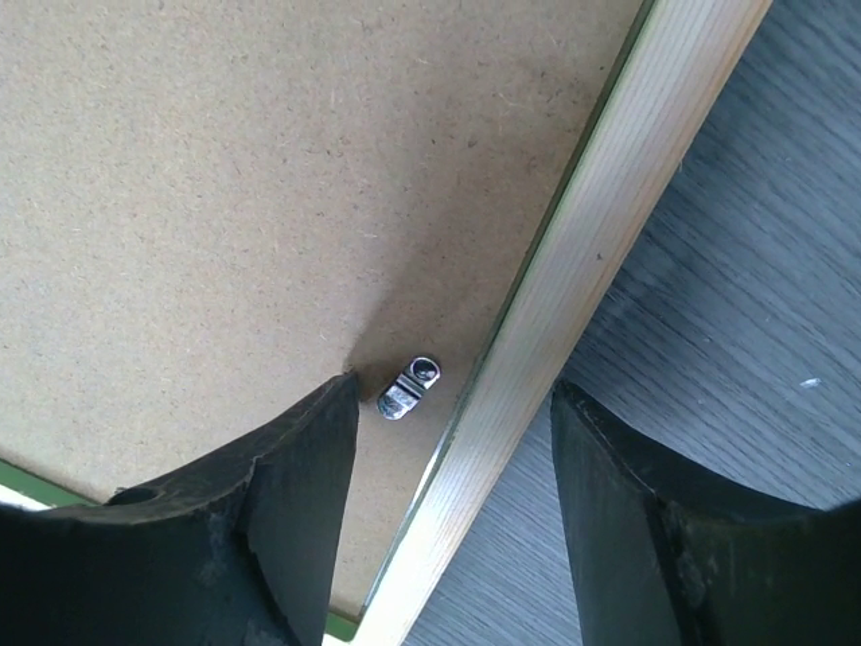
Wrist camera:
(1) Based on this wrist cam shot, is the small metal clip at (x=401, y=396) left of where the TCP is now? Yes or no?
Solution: yes
